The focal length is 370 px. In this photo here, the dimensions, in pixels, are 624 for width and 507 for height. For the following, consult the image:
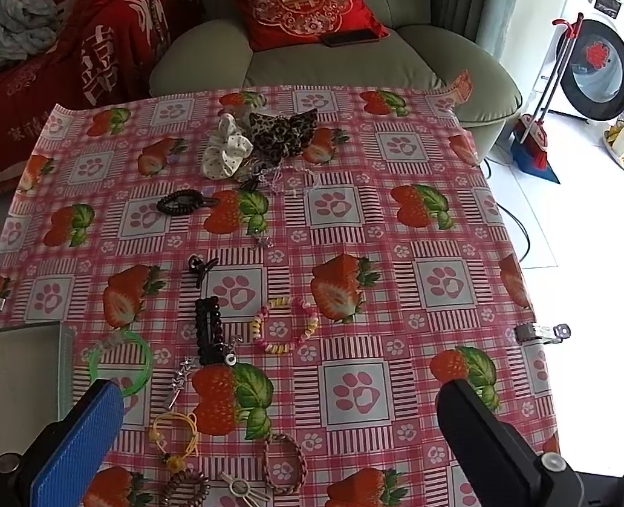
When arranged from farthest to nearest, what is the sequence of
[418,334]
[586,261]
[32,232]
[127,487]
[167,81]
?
[586,261] > [167,81] > [32,232] > [418,334] > [127,487]

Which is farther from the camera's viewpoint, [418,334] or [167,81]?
[167,81]

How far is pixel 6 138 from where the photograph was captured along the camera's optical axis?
960 mm

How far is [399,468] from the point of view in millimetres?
320

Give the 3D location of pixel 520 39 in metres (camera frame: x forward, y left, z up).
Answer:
(1.003, -0.748, 0.759)

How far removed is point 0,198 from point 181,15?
110.4cm

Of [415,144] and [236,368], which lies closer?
[236,368]

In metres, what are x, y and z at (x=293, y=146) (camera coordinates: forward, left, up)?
(0.522, 0.025, 0.154)

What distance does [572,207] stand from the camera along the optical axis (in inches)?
52.41

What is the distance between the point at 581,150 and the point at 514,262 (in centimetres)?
173.9

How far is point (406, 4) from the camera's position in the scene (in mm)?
1101

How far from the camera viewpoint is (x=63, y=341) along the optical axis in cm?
34.2

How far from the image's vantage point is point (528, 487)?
0.060 m

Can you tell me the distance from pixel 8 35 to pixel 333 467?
1723mm

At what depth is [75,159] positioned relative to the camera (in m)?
0.543

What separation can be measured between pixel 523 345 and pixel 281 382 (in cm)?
29.9

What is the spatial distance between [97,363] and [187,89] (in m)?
0.670

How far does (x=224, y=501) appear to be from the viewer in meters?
0.295

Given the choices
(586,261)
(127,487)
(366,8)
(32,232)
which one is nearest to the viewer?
(127,487)

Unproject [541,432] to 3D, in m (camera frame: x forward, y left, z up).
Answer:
(0.338, -0.275, -0.201)

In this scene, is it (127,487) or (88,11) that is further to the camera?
(88,11)

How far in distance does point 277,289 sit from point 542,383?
348 millimetres

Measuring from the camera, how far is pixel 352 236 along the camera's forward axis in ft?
1.537
